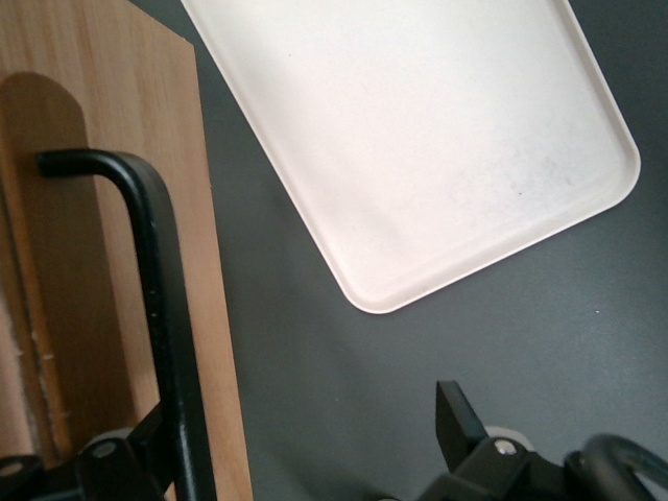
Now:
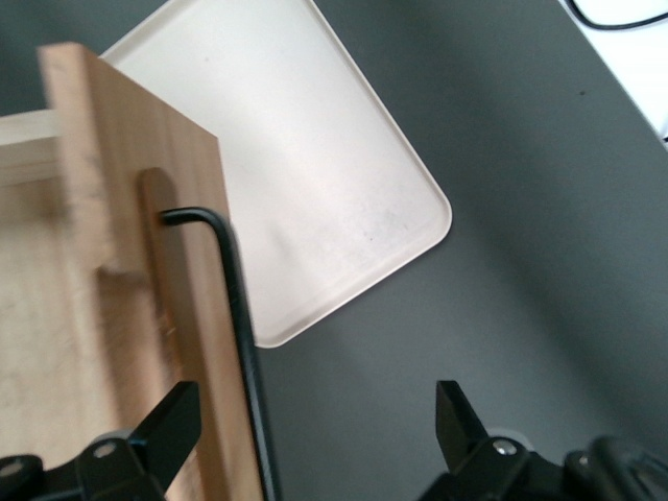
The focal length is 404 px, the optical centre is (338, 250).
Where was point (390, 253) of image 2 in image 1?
[543, 213]
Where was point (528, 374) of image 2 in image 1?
out of view
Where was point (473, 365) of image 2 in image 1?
[624, 360]
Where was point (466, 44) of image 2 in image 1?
out of view
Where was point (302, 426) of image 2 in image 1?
[400, 405]
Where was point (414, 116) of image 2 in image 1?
[610, 29]
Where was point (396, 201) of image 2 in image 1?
[561, 147]
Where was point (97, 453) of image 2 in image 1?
on the gripper
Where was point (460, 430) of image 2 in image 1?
on the gripper
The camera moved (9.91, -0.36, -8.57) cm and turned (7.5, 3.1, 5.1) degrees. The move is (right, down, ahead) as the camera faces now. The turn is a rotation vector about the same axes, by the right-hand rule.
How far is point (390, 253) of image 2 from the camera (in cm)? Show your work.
Same point in image 1: (543, 213)
Lens distortion: small
With the camera's turn undone = (543, 213) rotated by (-7.5, -3.1, -5.1) degrees = (513, 250)
Parallax in x = 513 − 390 = 123 px
Pixels from centre = 513 − 338 = 175 px
Depth = (focal length × move right − pixels from centre × move ahead) ÷ parallax = (404 × 9.91 − 175 × (-8.57)) ÷ 123 = (4003.64 − (-1499.75)) ÷ 123 = 5503.39 ÷ 123 = 44.7 cm
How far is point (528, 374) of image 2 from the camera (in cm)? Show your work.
Same point in image 1: out of view, so can't triangulate
Estimated depth ≈ 43.7 cm
